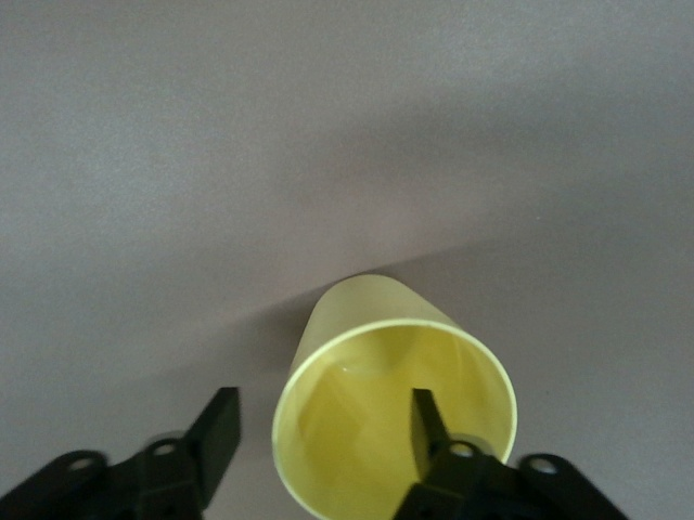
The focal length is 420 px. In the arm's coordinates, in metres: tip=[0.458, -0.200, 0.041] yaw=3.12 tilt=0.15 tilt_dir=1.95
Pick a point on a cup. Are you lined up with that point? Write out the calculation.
Cup: at (374, 343)
Spot straight below the gripper: (324, 423)
Error right in the picture ≈ 0.026 m
Error up in the picture ≈ 0.012 m
Picture right, in the arm's axes = (cos(yaw), sin(yaw)) = (cos(3.12), sin(3.12)) = (-1.000, 0.022)
Picture up, in the arm's axes = (-sin(yaw), cos(yaw)) = (-0.022, -1.000)
Move = error right × picture right + error up × picture up = 0.026 × (-1.000, 0.022) + 0.012 × (-0.022, -1.000) = (-0.026, -0.011) m
Target = tip + move = (0.458, -0.200) + (-0.026, -0.011) = (0.432, -0.211) m
Length of the move = √((-0.026)² + (-0.011)²) = 0.028 m
Lined up (within 0.02 m)? 0.028 ≥ 0.02, so no
